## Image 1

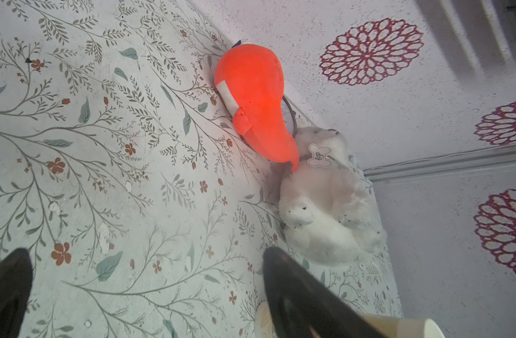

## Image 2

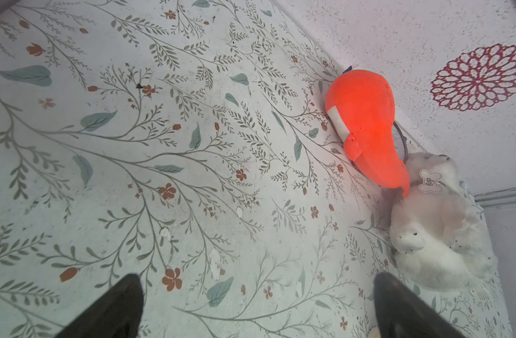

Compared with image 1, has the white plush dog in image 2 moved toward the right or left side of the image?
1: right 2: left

1

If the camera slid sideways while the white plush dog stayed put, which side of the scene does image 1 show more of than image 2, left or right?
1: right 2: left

1

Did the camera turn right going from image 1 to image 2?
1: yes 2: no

2

